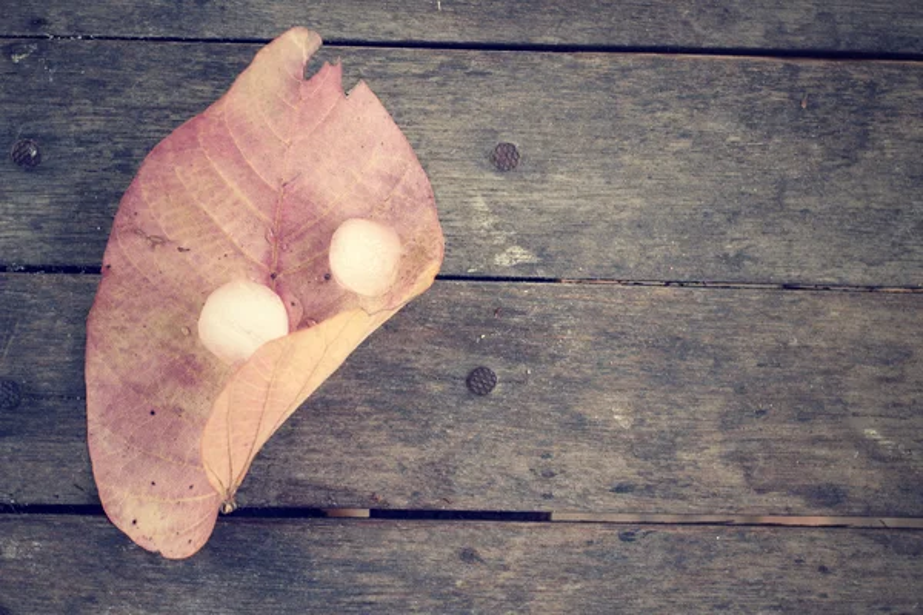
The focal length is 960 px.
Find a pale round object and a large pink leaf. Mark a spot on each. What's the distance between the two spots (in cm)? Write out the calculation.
Pale round object: at (240, 320), depth ≈ 34.4 cm
Large pink leaf: at (225, 236), depth ≈ 35.9 cm
Offset across the image ≈ 3.3 cm
Depth offset = 35.9 - 34.4 = 1.5 cm
Distance = sqrt(offset across the image^2 + depth offset^2) = sqrt(3.3^2 + 1.5^2) = 3.6 cm
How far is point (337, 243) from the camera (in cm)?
37.0
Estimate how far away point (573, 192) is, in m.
0.473
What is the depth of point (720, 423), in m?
0.478
